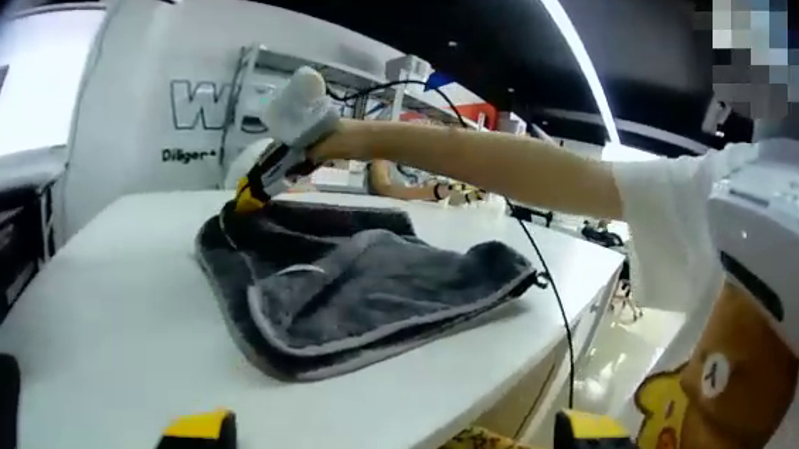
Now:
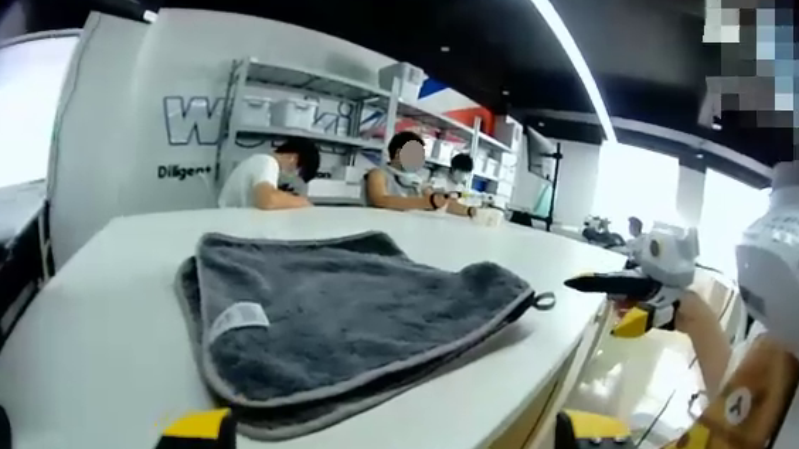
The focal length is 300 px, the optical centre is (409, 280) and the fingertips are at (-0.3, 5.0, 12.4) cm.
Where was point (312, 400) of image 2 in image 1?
[340, 349]
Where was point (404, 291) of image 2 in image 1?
[416, 264]
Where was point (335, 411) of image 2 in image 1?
[362, 356]
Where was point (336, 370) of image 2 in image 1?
[361, 321]
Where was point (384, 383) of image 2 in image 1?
[405, 334]
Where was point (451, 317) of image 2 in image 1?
[461, 287]
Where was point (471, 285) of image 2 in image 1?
[480, 259]
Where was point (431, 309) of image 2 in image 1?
[442, 280]
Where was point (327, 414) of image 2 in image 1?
[355, 358]
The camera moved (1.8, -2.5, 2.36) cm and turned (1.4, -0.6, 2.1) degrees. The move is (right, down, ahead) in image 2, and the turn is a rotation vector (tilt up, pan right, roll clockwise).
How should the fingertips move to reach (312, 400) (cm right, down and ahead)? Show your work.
Same point in image 1: (340, 349)
Lens distortion: too large to triangulate
Depth ~ 16.4 cm
Right of the camera ~ -5.9 cm
Down from the camera ~ 7.2 cm
From the fingertips = (right, down, depth) - fingertips = (-5.9, 7.2, 16.4) - (-0.3, 5.0, 12.4) = (-5.6, 2.2, 4.0) cm
Would closing now pinch that exact spot? no
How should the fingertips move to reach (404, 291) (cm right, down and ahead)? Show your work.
Same point in image 1: (416, 264)
Lens distortion: small
Without the rotation = (416, 264) rotated by (-1.4, 0.6, -2.1) degrees = (419, 271)
Disparity in y = 271 - 291 = -20 px
Pixels from centre = 271 - 280 = -9 px
Depth = (focal length * move down - pixels from centre * move ahead) / disparity = (300 * (-2.5) - (-9) * 2.36) / (-20) = (-750 - (-21.24)) / (-20) = -728.76 / (-20) = 36.4 cm
Right of the camera = (x - centre x) * depth / focal length = (404 - 409) * 36.4 / 300 = -0.6 cm
Down from the camera = (y - centre y) * depth / focal length = (291 - 280) * 36.4 / 300 = 1.3 cm
From the fingertips = (right, down, depth) - fingertips = (-0.6, 1.3, 36.4) - (-0.3, 5.0, 12.4) = (-0.3, -3.7, 24.0) cm
Would closing now pinch that exact spot? no
